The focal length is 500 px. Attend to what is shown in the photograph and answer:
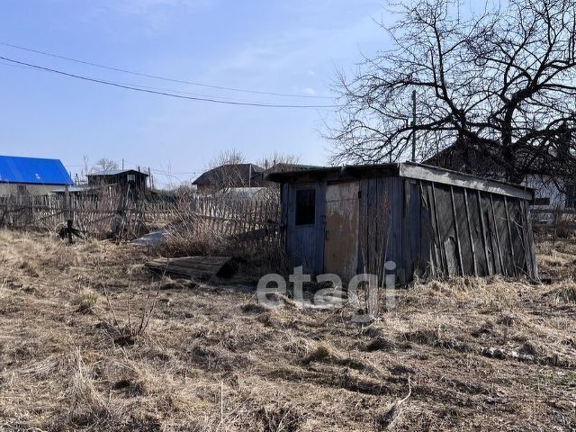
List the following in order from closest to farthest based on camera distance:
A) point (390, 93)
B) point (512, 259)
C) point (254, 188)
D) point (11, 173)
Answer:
point (512, 259), point (390, 93), point (254, 188), point (11, 173)

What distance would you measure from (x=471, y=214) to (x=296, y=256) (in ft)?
11.4

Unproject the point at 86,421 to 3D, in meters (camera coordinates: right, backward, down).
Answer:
(-1.23, -3.21, 1.27)

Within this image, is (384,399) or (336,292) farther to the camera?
(336,292)

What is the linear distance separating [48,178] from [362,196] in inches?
1820

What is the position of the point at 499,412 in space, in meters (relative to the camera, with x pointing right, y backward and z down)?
(1.39, -3.20, 1.29)

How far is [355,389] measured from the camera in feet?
12.2

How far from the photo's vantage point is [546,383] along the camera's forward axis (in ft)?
12.2

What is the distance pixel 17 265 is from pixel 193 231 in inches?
146

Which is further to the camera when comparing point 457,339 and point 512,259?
point 512,259

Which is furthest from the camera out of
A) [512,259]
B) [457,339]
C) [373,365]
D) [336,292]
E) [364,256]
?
[512,259]

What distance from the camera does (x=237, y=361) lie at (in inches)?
173

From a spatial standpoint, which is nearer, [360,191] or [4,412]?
[4,412]

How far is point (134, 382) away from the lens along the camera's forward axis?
12.4 ft

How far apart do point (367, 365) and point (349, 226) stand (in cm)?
492

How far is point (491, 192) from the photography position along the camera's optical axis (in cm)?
979

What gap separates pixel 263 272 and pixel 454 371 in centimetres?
590

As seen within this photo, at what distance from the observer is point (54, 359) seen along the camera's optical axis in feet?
14.5

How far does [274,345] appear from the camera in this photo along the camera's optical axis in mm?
4893

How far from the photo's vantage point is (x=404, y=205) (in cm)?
827

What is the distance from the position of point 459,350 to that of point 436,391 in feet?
3.86

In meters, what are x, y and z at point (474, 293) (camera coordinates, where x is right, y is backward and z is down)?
(2.93, -7.69, 1.22)

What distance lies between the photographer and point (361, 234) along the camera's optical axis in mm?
7986
